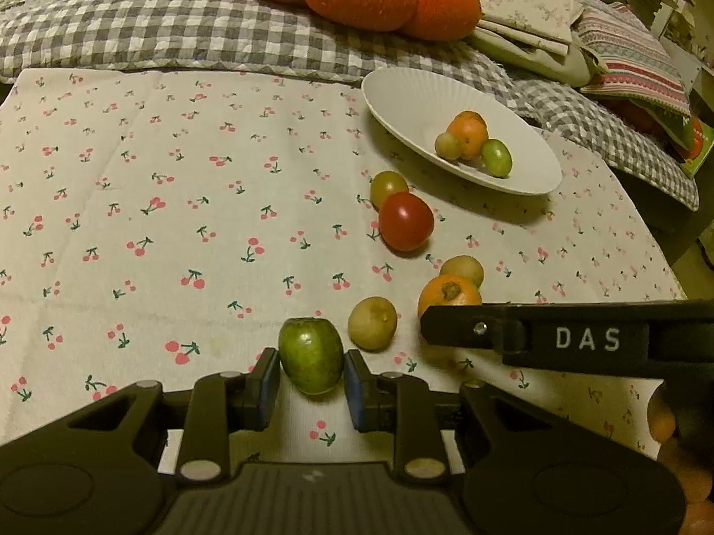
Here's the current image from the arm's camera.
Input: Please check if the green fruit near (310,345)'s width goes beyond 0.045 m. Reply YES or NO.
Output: NO
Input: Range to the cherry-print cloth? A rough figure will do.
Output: 0.22 m
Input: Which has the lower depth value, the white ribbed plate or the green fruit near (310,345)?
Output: The green fruit
